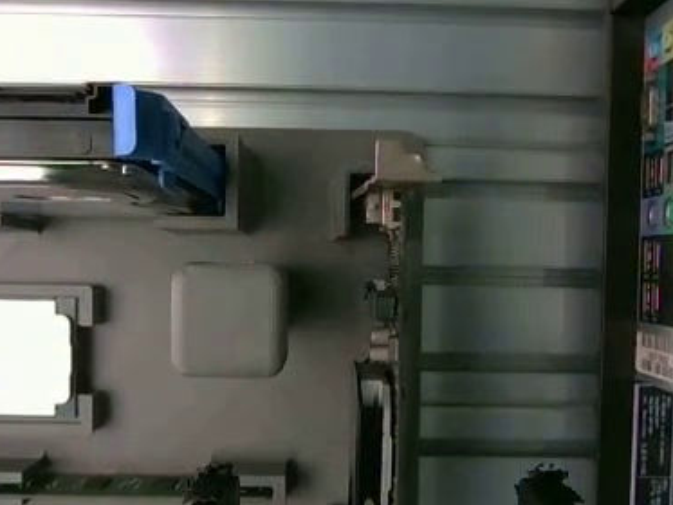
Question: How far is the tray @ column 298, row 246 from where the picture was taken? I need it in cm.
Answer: 31.8 cm.

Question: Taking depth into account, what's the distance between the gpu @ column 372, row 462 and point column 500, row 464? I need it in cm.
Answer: 10.5 cm.

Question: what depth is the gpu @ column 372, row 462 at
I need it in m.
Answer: 0.242 m.

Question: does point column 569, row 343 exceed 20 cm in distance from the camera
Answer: Yes.

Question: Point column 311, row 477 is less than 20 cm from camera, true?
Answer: No.

